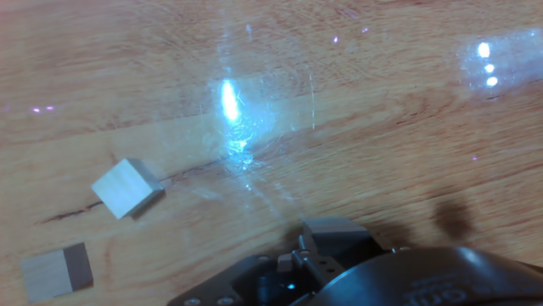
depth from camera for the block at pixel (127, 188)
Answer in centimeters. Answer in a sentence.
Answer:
The depth of the block at pixel (127, 188) is 25.9 centimeters.
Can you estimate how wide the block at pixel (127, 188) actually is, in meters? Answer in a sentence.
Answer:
Edge to edge, the block at pixel (127, 188) spans 0.037 meters.
